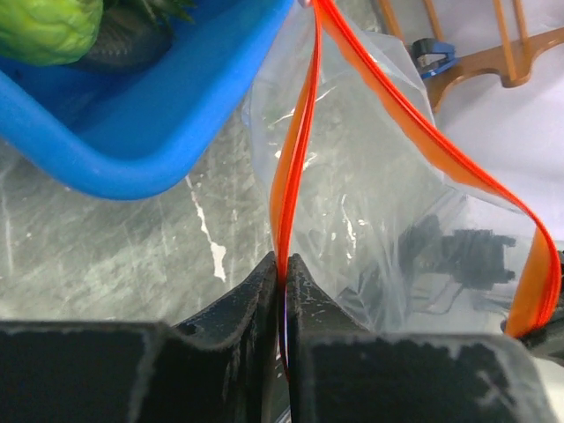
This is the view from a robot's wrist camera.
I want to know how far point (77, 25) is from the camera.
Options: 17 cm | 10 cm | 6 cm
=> 17 cm
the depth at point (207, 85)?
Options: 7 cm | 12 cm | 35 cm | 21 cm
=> 21 cm
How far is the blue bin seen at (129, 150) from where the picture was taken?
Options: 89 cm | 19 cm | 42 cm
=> 19 cm
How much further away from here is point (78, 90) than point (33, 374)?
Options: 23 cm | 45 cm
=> 23 cm
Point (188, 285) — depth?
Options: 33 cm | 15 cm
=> 33 cm
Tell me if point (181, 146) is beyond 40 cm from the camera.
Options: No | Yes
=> No
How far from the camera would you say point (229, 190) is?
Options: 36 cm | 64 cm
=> 36 cm
